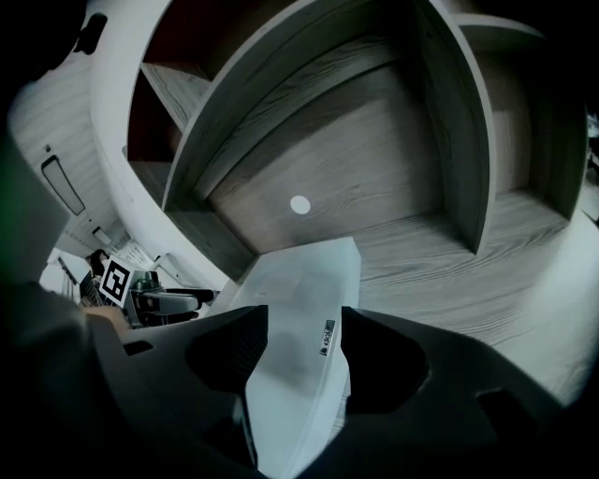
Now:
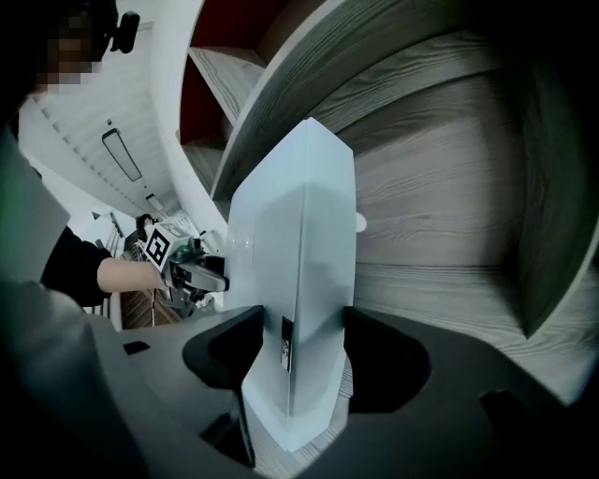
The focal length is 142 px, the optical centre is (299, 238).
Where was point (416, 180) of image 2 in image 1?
[340, 158]
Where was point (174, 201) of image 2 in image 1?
[122, 231]
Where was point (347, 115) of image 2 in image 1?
[278, 115]
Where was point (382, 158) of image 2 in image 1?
[310, 146]
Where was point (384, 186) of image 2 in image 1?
[316, 168]
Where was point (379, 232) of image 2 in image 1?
[322, 209]
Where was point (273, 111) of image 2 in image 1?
[216, 118]
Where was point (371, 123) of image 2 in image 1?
[297, 118]
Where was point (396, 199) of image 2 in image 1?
[328, 177]
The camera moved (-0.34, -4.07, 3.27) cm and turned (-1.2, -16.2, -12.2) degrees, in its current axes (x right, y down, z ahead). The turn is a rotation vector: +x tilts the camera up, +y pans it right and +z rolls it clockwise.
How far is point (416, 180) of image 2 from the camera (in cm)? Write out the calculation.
Same point in image 1: (340, 158)
Lens distortion: too large to triangulate
Estimated depth ~ 16.6 cm
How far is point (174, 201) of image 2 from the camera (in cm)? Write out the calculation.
Same point in image 1: (122, 231)
Lens distortion: too large to triangulate
Estimated depth ~ 338.5 cm
